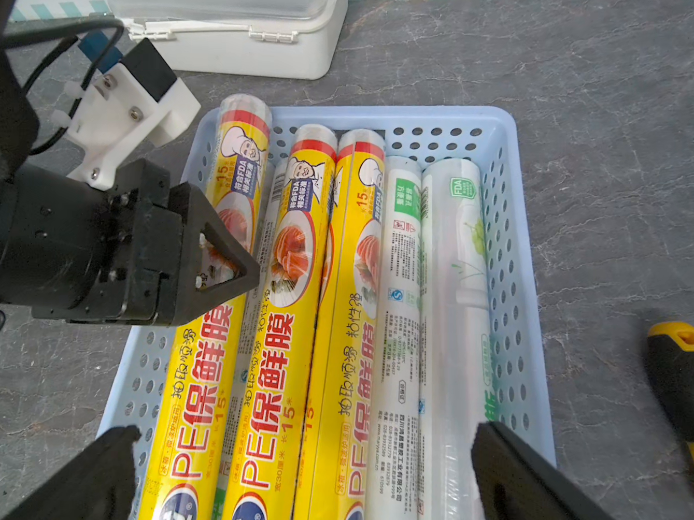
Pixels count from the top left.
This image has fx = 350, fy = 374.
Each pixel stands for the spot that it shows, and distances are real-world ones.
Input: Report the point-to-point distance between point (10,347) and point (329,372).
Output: ~13.1 inches
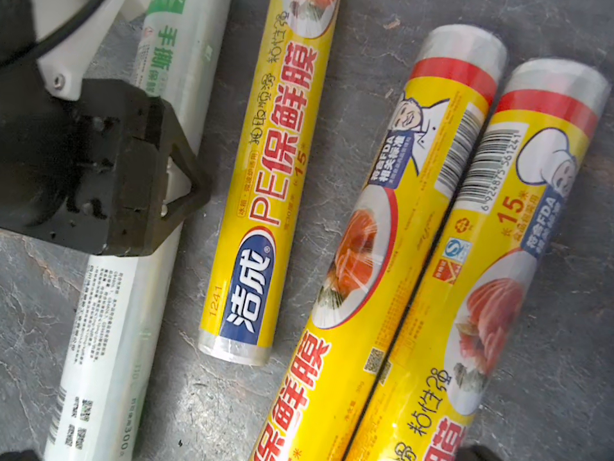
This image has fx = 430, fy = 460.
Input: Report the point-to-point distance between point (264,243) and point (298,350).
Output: ~2.1 inches
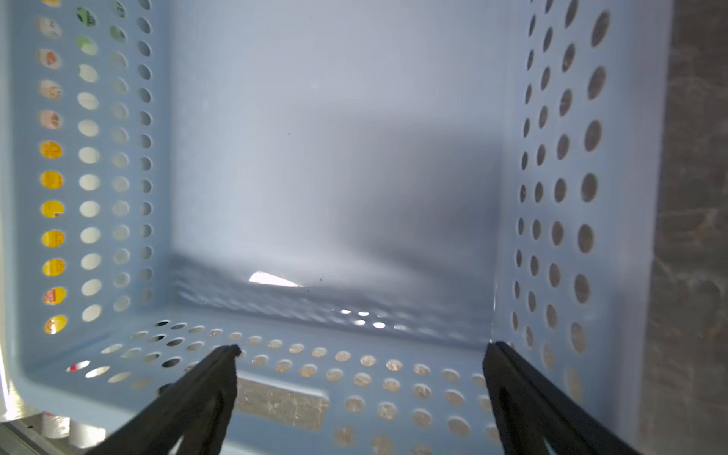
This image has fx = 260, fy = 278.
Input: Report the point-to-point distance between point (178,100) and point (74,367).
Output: ~6.9 inches
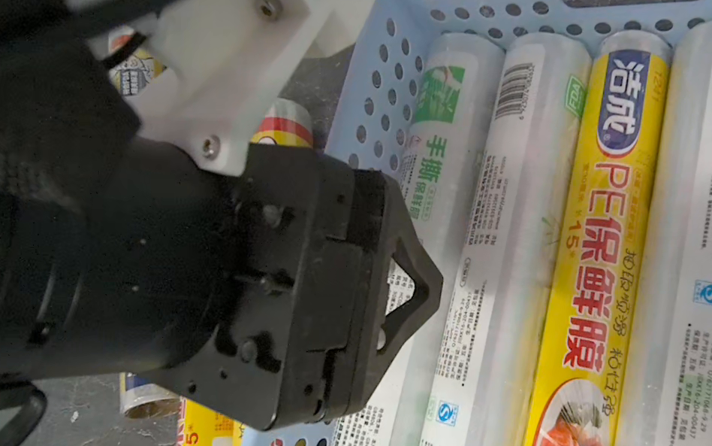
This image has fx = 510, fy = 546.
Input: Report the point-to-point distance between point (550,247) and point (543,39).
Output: ~4.1 inches
